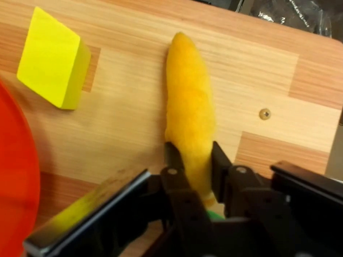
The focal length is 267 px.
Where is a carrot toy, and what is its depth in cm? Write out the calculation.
Pixel: (189, 90)
Opposite edges: (166, 119), (215, 119)
Span in pixels = 215 - 166 = 49 px
Real span ≈ 3.0 cm
Distance from the camera = focal length · real span / span in pixels = 267 · 3.0 / 49 = 16.3 cm
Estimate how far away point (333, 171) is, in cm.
51.8
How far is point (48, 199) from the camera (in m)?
0.184
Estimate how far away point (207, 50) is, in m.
0.183
